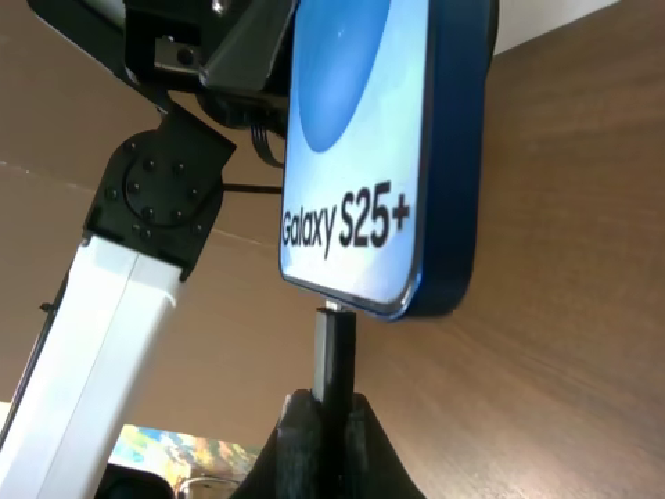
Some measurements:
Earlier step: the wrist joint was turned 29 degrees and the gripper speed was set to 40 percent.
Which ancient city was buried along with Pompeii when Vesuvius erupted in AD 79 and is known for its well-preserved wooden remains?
Herculaneum
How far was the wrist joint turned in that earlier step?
29 degrees
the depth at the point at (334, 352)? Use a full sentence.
The point at (334, 352) appears at a camera distance of 9.0 cm.
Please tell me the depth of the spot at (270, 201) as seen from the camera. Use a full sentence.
The spot at (270, 201) appears at a camera distance of 89.9 cm.
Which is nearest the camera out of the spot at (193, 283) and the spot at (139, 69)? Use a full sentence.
Between the spot at (139, 69) and the spot at (193, 283), the nearer to the camera turns out to be the spot at (139, 69).
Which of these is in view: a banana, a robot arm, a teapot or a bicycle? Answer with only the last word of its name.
Arm
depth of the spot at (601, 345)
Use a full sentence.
The z-distance from the camera to the spot at (601, 345) is 39.6 cm.
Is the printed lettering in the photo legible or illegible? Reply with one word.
Legible
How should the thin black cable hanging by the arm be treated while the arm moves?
Keep it clear of the moving joints so it doesn't snag or get pulled.
